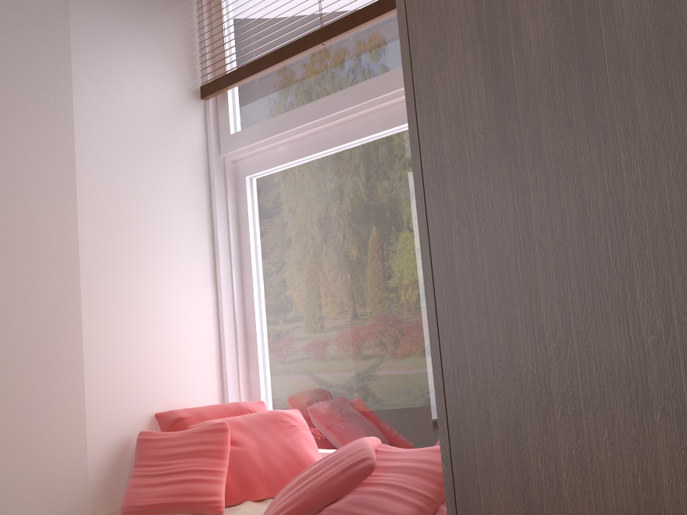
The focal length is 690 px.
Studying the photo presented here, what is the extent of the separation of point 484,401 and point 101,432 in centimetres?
153

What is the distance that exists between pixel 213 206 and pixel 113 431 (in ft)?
3.23

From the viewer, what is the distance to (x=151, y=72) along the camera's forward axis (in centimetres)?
276

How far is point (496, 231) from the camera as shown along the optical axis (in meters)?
1.37

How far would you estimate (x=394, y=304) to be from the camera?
7.91 feet

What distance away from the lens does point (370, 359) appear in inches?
97.2

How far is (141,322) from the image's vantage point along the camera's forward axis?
2.56 m

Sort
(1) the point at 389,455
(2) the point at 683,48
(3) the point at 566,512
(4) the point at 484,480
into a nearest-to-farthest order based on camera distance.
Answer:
(2) the point at 683,48 < (3) the point at 566,512 < (4) the point at 484,480 < (1) the point at 389,455

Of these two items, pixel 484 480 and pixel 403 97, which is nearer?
pixel 484 480

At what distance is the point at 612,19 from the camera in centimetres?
124

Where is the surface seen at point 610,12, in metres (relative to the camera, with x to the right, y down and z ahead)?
(0.48, -0.44, 1.25)

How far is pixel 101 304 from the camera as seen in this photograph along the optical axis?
96.1 inches

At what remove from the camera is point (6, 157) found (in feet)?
7.59

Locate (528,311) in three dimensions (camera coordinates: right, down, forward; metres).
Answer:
(0.35, 0.10, 1.32)

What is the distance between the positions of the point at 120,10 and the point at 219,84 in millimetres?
461

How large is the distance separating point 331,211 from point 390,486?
3.71 ft

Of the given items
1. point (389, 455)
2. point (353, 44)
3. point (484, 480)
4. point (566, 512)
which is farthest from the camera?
point (353, 44)

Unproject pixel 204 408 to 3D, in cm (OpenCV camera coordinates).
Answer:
(-52, 56, 258)

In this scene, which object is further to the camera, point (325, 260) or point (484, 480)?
point (325, 260)

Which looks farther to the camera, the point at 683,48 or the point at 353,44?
the point at 353,44

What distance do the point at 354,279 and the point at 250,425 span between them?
2.11 ft

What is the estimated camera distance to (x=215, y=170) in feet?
9.51

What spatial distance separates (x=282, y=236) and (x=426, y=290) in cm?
139
